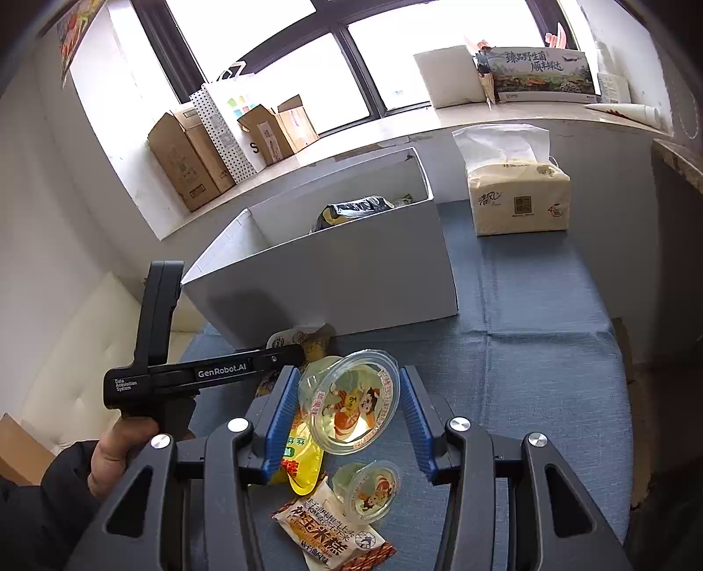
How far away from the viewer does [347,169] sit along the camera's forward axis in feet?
1.15

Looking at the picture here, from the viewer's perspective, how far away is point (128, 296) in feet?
3.33

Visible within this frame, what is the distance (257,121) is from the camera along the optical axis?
0.70m

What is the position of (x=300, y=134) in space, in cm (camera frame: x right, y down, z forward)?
(-15.9, -58.3, 78.8)

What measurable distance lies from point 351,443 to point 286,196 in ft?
1.24

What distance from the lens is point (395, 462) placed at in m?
0.17

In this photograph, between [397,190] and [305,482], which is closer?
[305,482]

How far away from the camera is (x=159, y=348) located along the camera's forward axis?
0.16m

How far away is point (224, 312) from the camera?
289 mm

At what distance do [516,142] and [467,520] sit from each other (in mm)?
358

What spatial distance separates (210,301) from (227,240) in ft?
0.42

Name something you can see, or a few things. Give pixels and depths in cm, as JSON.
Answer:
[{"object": "jelly cup", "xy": [349, 402], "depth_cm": 10.9}]

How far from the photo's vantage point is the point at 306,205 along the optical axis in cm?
39.6

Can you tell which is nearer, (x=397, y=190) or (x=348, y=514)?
(x=348, y=514)

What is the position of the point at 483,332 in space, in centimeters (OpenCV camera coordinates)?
(12.1, 2.5, 21.6)

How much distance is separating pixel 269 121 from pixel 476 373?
878mm

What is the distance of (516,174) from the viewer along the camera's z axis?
0.800 feet

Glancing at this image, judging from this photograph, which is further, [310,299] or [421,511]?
[310,299]
